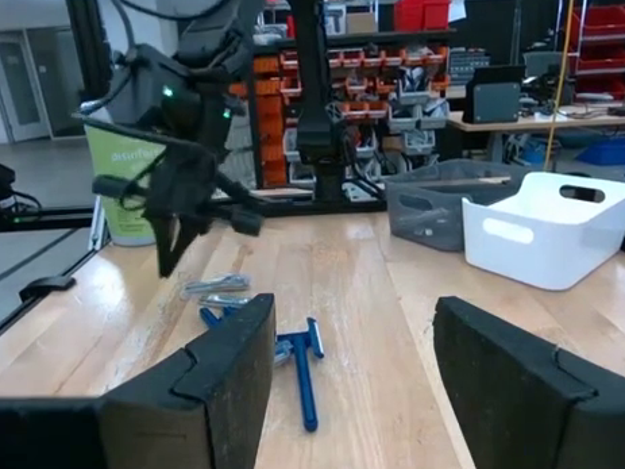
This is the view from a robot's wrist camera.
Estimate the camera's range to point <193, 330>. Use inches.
17
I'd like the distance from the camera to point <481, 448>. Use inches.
3
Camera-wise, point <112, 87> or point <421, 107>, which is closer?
point <112, 87>
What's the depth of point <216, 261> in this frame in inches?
24
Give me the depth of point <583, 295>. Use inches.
18
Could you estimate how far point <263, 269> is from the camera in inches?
22
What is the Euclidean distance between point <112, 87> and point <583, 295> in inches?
20
